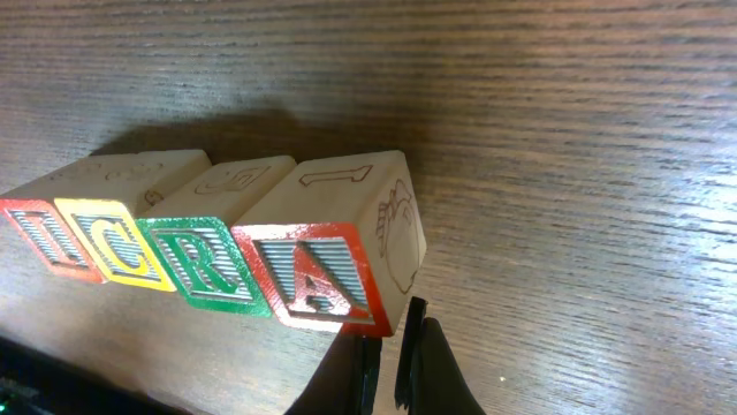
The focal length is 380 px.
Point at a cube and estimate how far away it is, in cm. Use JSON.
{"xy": [328, 235], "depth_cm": 6.8}
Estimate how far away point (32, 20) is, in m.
0.108
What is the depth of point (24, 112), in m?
0.134
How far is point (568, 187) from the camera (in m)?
0.079
